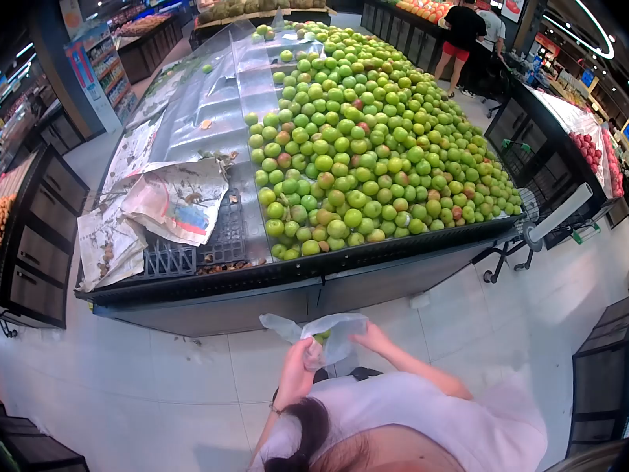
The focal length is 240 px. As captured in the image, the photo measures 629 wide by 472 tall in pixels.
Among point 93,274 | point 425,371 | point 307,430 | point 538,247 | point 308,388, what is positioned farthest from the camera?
point 538,247

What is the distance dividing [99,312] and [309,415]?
0.813m

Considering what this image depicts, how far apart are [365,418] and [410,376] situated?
0.115 m

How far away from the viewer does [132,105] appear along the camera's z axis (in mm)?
2031

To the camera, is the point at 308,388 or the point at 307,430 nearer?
the point at 307,430

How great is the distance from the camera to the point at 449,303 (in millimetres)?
1319

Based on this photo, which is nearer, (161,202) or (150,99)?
(161,202)

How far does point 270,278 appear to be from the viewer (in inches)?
23.67

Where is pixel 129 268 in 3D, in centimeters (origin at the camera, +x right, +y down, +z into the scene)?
(-50.0, 8.4, 51.0)

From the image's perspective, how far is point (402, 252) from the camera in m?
0.647

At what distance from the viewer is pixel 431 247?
663 millimetres

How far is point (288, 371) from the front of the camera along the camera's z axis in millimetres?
342

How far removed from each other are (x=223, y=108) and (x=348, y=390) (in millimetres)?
736

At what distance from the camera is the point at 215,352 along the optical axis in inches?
48.39

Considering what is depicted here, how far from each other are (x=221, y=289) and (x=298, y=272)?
0.216m

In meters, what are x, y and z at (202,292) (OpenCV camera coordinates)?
(-0.304, 0.151, 0.596)

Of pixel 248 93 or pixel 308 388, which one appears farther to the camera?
pixel 248 93

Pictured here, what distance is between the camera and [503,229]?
0.659 m

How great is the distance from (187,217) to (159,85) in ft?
3.284

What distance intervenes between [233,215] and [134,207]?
0.270 meters

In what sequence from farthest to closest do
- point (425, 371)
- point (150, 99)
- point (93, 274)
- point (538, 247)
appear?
1. point (150, 99)
2. point (538, 247)
3. point (93, 274)
4. point (425, 371)

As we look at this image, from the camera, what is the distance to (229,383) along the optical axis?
1.138m

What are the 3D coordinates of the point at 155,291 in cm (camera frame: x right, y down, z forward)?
(-41.0, 13.9, 51.7)
